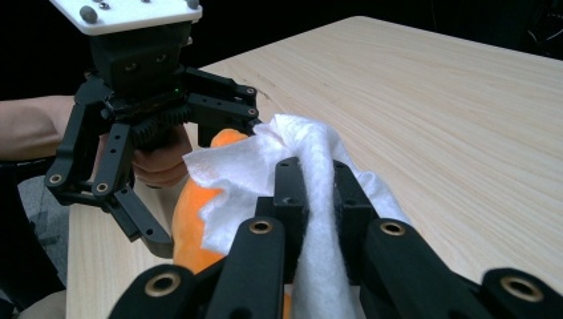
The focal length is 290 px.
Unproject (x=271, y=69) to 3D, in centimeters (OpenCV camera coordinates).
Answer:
(-1.6, -15.1, 48.8)

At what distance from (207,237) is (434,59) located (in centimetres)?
45.4

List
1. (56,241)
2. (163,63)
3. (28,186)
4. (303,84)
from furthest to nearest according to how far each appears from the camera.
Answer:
(28,186) > (56,241) > (303,84) > (163,63)

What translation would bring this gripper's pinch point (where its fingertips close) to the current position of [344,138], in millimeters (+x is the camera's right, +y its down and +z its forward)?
(61, -29, 205)

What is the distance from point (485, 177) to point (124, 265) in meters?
0.312

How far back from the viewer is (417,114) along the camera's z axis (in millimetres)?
331

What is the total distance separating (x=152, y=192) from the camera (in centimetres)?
29.5

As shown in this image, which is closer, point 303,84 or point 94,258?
point 94,258

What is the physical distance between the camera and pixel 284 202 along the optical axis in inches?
2.97

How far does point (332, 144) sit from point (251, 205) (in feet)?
0.143

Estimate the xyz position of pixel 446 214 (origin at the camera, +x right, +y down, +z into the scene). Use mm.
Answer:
(130, 43, 225)

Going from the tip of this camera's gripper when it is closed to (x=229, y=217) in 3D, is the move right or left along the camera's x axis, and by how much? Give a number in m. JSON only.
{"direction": "left", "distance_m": 0.028}

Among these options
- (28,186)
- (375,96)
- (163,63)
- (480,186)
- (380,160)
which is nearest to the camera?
(163,63)

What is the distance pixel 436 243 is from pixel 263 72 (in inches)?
14.77

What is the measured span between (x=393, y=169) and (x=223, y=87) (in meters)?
0.171

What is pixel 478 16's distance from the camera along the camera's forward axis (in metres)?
1.355

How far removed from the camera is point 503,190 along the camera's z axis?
234 millimetres

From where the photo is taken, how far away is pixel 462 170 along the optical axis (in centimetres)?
25.7

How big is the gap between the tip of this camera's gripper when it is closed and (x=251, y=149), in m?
0.031

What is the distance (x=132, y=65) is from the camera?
0.170m

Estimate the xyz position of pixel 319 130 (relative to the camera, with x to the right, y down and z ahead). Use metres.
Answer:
(0.016, -0.012, 0.122)

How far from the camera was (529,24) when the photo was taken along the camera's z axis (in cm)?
135.5

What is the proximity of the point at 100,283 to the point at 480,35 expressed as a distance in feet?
5.812

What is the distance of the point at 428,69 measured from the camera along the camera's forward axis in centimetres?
41.0

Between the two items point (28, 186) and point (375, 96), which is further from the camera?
point (28, 186)

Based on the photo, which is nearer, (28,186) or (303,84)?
(303,84)

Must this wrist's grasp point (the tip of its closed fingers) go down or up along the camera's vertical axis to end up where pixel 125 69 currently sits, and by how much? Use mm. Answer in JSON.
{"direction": "up", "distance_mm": 59}
